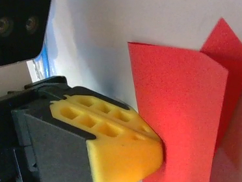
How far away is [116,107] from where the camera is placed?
155mm

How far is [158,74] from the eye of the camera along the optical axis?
118 mm

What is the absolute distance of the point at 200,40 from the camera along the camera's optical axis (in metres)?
0.091

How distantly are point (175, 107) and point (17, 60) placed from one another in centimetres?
9.2

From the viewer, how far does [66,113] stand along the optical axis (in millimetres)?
142

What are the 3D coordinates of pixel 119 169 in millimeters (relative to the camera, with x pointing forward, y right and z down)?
(121, -1, 37)

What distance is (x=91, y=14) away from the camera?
191 millimetres

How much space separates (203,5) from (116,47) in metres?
0.084

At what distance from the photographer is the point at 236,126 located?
0.271 ft

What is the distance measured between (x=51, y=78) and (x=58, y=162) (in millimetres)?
83

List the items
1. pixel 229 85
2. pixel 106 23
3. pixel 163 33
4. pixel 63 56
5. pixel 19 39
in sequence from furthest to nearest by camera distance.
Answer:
pixel 63 56 → pixel 106 23 → pixel 19 39 → pixel 163 33 → pixel 229 85

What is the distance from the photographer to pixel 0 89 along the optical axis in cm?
16.8

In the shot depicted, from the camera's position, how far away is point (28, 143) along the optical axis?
0.138m

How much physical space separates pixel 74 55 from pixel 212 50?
0.199 m

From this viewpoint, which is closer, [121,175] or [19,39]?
[121,175]

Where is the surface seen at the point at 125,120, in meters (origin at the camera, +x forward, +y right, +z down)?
(0.149, 0.003, 0.017)

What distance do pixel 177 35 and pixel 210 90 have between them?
0.098 feet

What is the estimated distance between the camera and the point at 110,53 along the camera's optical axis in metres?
0.175

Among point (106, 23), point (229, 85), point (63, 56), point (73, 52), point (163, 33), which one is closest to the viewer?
point (229, 85)

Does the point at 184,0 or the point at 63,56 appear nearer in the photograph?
the point at 184,0

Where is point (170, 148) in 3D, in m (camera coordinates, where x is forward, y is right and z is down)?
(0.121, 0.024, 0.028)

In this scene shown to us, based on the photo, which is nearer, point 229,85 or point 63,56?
point 229,85

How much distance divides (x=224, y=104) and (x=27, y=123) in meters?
0.096
